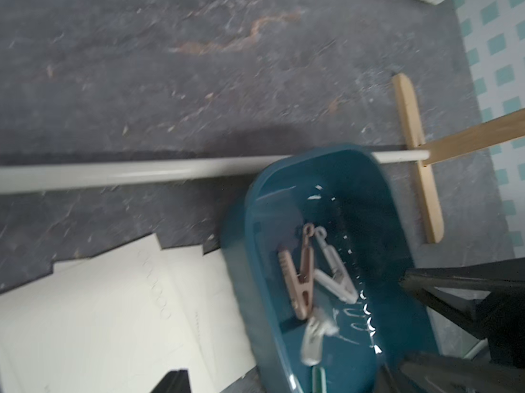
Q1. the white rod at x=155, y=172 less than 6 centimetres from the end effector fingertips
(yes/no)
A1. No.

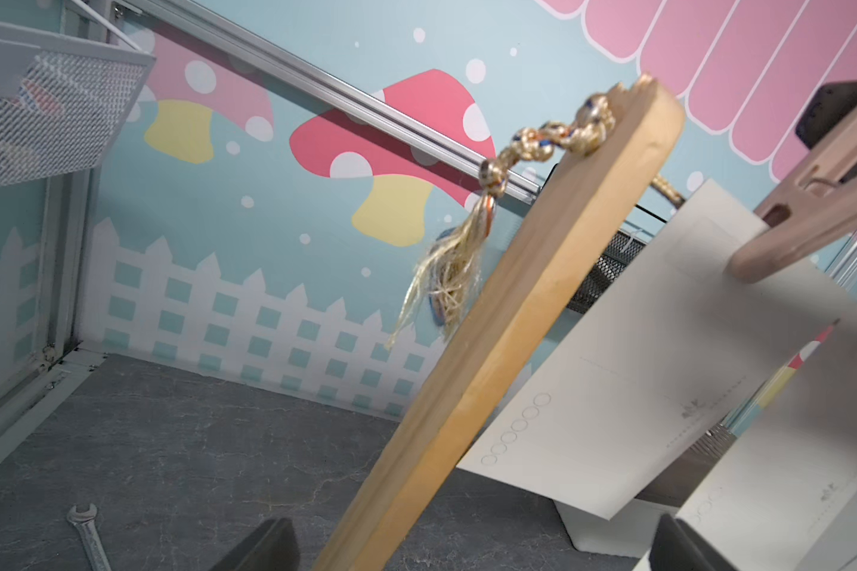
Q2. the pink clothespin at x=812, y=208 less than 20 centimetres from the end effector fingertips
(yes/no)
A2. Yes.

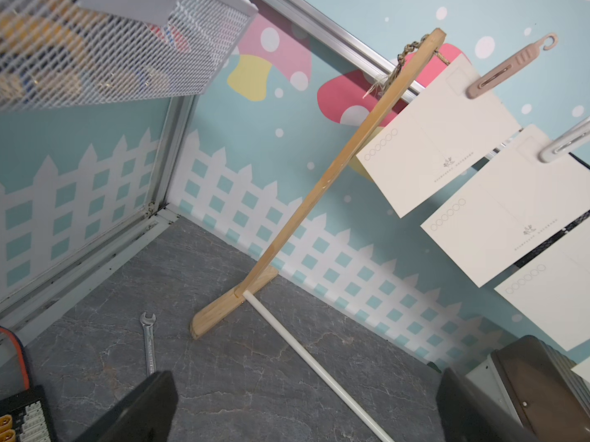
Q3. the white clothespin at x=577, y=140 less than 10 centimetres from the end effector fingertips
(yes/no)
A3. No.

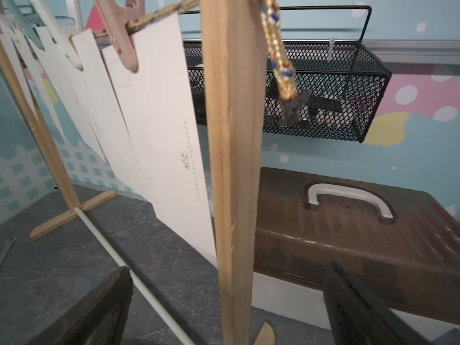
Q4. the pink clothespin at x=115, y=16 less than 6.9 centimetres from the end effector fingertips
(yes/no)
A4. No.

